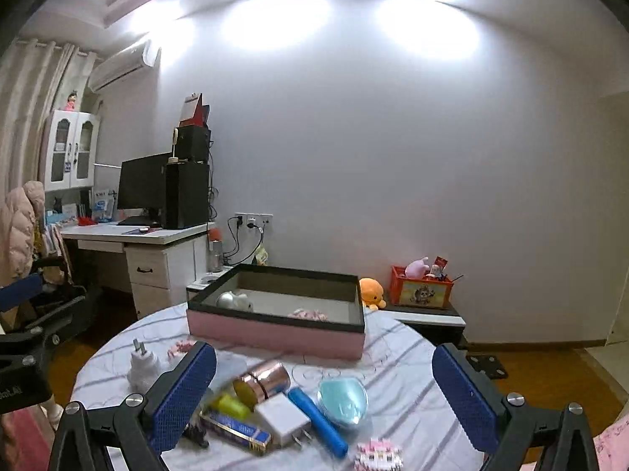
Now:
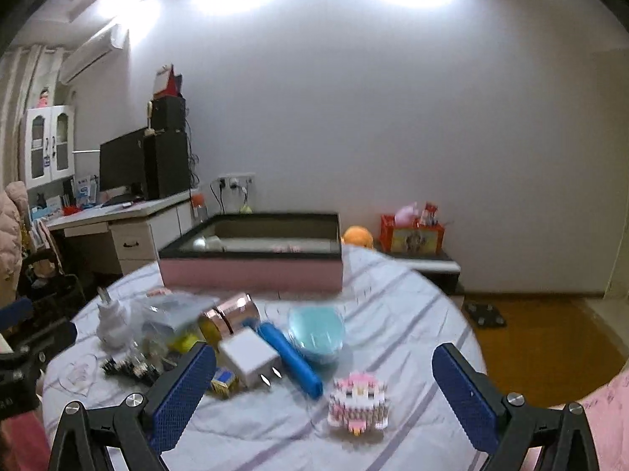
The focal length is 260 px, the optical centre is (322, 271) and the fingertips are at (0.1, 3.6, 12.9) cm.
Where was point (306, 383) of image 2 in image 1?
[335, 447]
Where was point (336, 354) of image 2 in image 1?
[359, 422]
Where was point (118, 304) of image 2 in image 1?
[152, 356]
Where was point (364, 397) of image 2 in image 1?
[383, 460]
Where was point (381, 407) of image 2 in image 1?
[396, 468]
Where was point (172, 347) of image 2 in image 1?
[209, 405]
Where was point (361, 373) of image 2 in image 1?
[380, 439]
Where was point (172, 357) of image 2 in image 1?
[209, 413]
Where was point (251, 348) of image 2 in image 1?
[284, 413]
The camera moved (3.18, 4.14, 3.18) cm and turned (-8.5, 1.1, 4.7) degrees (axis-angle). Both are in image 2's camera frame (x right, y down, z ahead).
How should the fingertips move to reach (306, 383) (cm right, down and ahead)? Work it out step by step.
In image 1: (335, 447)
Lens distortion: too large to triangulate
Depth by eye ~ 18.9 cm
Right of the camera ~ -1.2 cm
Down from the camera ~ 8.7 cm
From the fingertips = (right, down, depth) - fingertips = (-1.2, 8.7, 18.9) - (0.1, 3.6, 12.9) = (-1.3, 5.1, 6.0) cm
Between the fingers? no
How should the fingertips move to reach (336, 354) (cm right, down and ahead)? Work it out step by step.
In image 1: (359, 422)
Lens distortion: too large to triangulate
Depth by eye ~ 21.6 cm
Right of the camera ~ 1.2 cm
Down from the camera ~ 7.1 cm
From the fingertips = (right, down, depth) - fingertips = (1.2, 7.1, 21.6) - (0.1, 3.6, 12.9) = (1.1, 3.5, 8.7) cm
Between the fingers? no
